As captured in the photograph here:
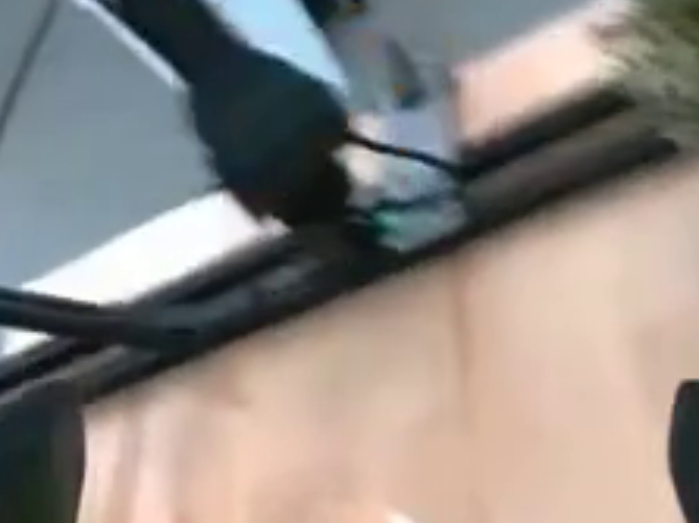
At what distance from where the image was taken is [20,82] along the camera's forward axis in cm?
376.8

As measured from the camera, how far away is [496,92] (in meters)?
0.724

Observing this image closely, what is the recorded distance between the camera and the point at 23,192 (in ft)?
10.237

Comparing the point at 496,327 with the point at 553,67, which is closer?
the point at 496,327

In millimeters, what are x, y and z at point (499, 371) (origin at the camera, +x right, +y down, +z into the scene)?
(82, 60, 567)

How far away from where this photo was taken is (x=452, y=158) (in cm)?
67.4

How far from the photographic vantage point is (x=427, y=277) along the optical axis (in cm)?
64.8

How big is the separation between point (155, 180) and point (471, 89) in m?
2.039

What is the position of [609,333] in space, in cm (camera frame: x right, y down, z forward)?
(13.6, 3.8, 54.6)

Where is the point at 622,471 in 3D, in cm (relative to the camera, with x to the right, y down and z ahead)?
(12.7, 9.9, 48.8)

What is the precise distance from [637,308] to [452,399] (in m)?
0.111

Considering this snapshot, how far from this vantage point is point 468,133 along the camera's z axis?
704 millimetres

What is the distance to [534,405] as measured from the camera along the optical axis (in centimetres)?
54.1

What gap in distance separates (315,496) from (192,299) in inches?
8.33

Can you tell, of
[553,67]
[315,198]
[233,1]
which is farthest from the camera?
[233,1]

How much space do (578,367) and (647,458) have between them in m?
0.069

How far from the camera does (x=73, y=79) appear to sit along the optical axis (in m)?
3.518

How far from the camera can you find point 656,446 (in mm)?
487

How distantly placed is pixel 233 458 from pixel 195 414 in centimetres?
6.1

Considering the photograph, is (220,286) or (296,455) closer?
(296,455)

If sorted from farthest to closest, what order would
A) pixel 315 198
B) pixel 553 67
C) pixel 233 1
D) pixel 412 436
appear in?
1. pixel 233 1
2. pixel 553 67
3. pixel 315 198
4. pixel 412 436

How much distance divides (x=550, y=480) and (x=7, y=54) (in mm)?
3852
